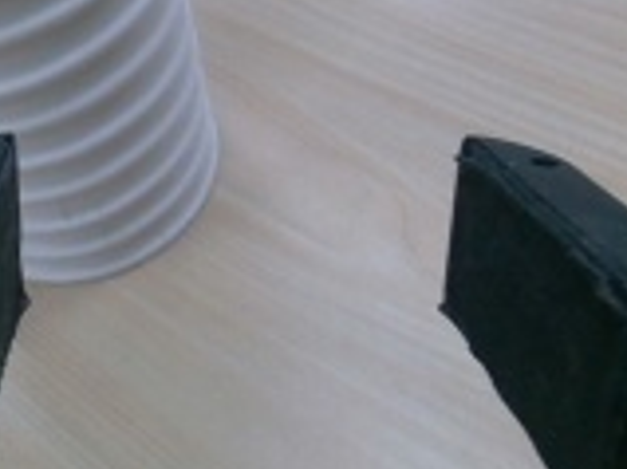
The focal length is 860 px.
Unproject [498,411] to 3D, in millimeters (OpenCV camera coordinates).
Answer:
(42, 41, 216)

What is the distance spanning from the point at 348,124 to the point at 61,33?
11.4cm

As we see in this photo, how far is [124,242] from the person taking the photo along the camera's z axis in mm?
235

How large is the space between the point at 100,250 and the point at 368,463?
0.09 meters

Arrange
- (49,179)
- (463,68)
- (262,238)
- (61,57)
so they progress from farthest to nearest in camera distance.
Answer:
(463,68)
(262,238)
(49,179)
(61,57)

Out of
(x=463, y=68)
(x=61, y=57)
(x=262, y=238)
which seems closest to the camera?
(x=61, y=57)

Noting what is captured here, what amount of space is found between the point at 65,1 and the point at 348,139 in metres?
0.12

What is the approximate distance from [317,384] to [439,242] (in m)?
0.05

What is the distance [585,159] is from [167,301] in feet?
0.41

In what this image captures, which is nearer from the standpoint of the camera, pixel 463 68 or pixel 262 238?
pixel 262 238

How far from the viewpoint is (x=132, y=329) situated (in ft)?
0.77

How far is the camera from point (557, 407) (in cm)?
8.8

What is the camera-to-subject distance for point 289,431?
215 millimetres

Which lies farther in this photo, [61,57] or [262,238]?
[262,238]

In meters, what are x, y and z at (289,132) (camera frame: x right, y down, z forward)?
(-0.008, -0.032, 0.270)

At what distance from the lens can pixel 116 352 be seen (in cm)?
22.9

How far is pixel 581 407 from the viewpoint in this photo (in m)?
0.09

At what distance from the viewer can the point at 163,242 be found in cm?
24.5

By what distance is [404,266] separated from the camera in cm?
24.0

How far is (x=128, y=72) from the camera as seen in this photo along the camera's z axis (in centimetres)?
19.6

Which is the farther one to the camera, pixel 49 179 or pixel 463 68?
pixel 463 68

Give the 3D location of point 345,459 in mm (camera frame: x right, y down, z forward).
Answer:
(6, 52, 211)

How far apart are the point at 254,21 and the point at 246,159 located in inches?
2.52
